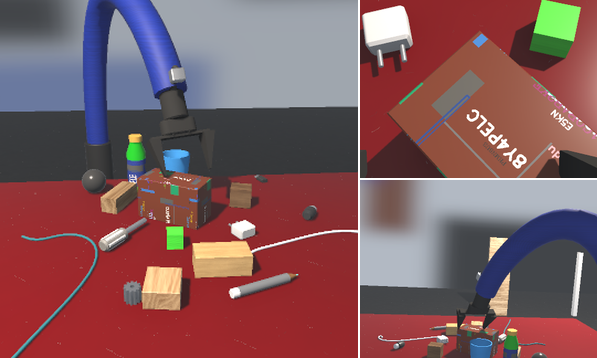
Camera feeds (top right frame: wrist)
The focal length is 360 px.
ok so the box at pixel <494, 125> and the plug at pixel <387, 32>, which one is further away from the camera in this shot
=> plug
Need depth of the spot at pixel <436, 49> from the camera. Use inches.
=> 11.7
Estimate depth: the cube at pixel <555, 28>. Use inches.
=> 10.5
